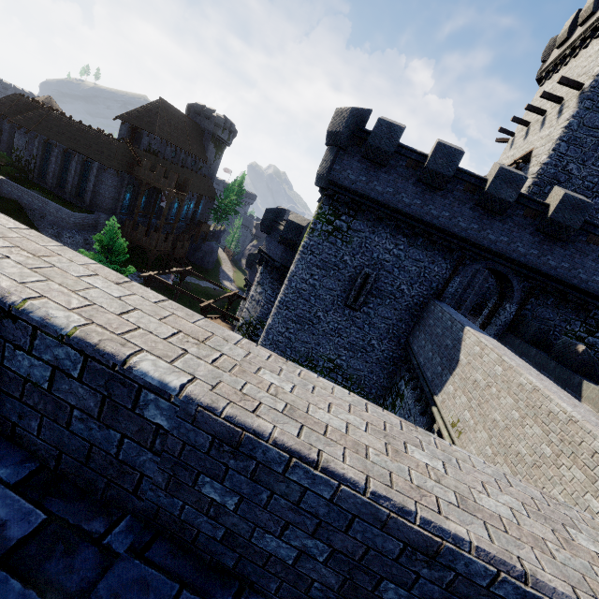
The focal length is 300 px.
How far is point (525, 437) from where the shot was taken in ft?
19.4

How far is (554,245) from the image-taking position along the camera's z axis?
14227mm

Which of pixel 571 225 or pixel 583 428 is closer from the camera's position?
pixel 583 428

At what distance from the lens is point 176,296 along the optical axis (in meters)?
33.8

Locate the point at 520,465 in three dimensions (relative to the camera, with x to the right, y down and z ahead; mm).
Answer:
(4215, 3163, 5703)

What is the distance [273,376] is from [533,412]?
253 inches

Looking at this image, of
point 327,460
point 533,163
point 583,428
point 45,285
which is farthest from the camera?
point 533,163

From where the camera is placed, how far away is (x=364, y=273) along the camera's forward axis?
1650 centimetres

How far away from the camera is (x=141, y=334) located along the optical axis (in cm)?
200

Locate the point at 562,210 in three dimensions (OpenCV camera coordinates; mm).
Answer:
(11841, -4017, 13461)

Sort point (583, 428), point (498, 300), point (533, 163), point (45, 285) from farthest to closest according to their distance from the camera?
point (533, 163) > point (498, 300) > point (583, 428) > point (45, 285)

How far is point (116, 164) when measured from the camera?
121ft

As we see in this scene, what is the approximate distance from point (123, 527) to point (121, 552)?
0.45ft

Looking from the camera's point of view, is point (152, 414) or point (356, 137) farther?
point (356, 137)

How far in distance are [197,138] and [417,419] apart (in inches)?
2401

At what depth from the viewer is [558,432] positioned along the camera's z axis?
17.3 feet

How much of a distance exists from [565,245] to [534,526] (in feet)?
55.8

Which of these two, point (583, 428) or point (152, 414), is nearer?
point (152, 414)

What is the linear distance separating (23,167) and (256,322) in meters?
41.5

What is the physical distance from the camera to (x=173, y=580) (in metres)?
1.71

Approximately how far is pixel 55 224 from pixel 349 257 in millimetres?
36344

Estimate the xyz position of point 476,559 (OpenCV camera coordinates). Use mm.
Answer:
(892, 1307, 1507)

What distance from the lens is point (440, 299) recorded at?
15977 mm
